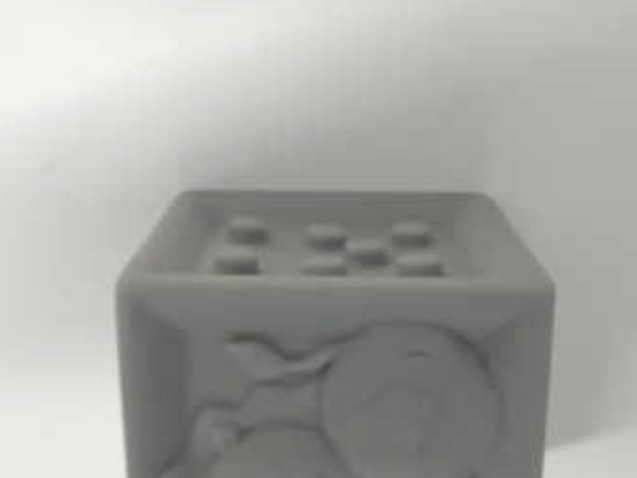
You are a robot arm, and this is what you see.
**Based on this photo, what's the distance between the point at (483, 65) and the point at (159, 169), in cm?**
Around 5.8 cm, point to point.

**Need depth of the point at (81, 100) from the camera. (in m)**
Maybe 0.167 m.

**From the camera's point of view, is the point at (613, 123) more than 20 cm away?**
no

